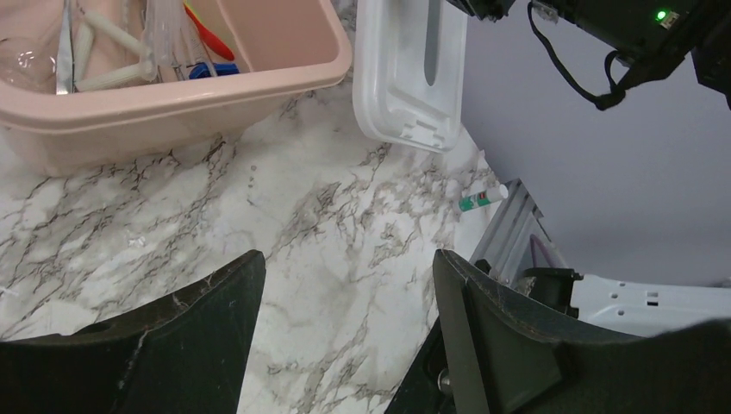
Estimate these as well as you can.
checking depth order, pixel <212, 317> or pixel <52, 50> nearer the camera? pixel <212, 317>
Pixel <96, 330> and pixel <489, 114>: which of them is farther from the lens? pixel <489, 114>
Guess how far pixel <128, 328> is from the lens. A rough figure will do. around 7 cm
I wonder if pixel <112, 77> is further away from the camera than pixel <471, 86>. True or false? false
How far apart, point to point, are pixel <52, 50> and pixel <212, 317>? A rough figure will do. around 30 cm
